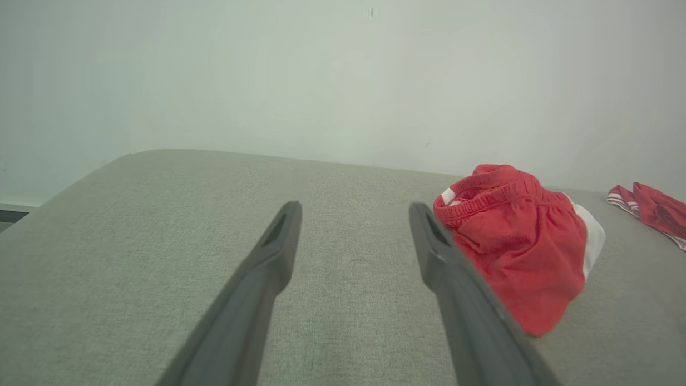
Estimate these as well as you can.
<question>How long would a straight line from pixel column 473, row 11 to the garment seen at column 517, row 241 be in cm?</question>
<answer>It comes to 51.7 centimetres.</answer>
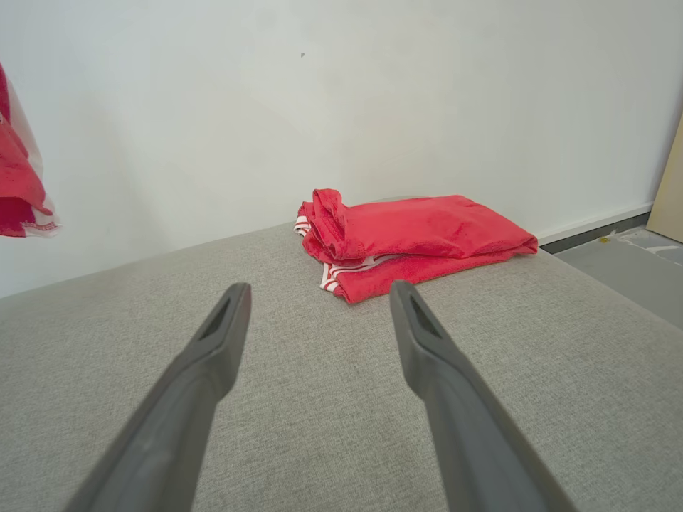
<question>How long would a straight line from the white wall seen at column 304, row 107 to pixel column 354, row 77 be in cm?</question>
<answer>It comes to 9.8 centimetres.</answer>
